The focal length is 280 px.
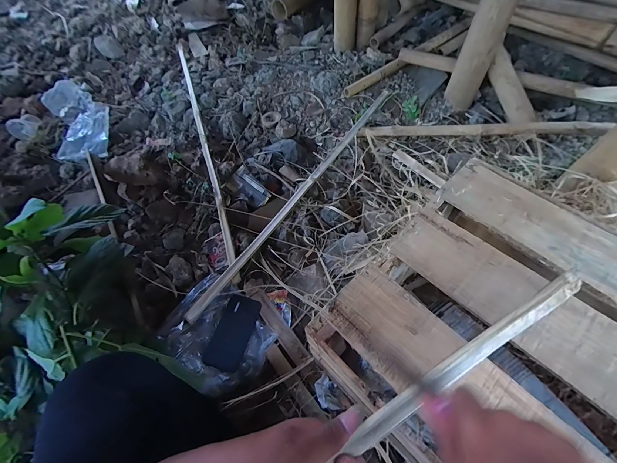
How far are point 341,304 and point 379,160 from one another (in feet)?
2.248

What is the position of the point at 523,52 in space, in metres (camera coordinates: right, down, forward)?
(0.850, -0.707, 1.100)

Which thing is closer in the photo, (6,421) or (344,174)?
(6,421)

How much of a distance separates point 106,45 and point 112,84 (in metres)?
0.265

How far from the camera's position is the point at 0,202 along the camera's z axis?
80.6cm

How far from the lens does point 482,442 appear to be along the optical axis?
0.192 metres

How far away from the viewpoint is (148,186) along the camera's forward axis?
846mm

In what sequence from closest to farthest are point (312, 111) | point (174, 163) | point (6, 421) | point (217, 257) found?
point (6, 421), point (217, 257), point (174, 163), point (312, 111)

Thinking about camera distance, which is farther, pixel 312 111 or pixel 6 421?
pixel 312 111

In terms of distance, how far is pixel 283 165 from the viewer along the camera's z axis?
34.38 inches

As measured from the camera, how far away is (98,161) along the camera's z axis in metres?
0.825

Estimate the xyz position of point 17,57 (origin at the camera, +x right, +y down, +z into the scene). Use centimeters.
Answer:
(-128.9, -76.9, 123.4)

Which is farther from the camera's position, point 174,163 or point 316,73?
point 316,73

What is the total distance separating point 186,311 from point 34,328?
24.9cm

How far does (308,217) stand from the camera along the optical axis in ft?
2.592

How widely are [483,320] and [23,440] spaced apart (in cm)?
71.0

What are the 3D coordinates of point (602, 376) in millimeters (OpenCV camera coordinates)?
(285, 141, 270)

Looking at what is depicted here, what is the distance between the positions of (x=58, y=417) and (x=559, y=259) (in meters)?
0.687

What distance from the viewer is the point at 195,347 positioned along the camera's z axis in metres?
0.598

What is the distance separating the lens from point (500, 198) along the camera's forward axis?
0.385 metres

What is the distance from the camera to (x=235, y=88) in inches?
40.47

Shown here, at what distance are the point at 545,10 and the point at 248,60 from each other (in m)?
1.001

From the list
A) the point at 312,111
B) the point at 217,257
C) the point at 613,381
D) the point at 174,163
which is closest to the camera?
the point at 613,381
